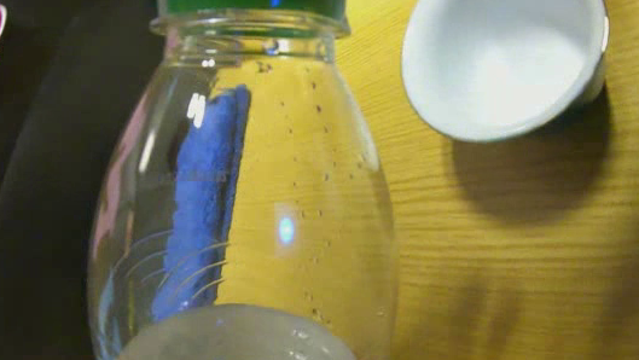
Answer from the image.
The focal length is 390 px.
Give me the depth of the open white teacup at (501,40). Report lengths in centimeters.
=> 15.4
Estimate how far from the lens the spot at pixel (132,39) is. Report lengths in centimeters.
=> 50.0
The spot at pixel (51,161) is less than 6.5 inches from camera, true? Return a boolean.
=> false
